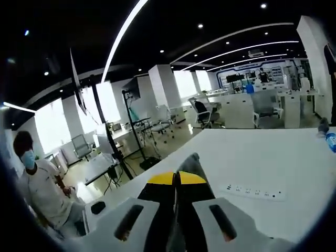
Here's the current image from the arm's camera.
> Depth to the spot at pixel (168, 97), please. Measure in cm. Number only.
434
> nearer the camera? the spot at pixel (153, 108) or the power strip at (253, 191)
power strip at (253, 191)
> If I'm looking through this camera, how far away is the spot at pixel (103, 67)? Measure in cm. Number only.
291
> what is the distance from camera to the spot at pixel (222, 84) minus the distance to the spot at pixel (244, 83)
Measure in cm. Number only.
74
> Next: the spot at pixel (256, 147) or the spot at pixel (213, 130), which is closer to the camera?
spot at pixel (256, 147)
